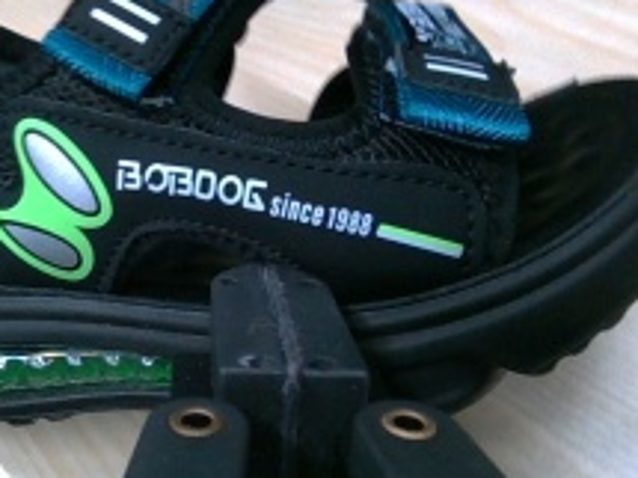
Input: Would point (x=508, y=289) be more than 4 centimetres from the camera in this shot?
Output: Yes
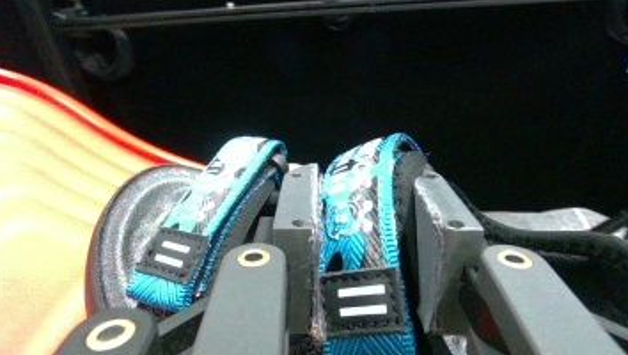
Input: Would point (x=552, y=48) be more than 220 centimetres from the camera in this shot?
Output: No
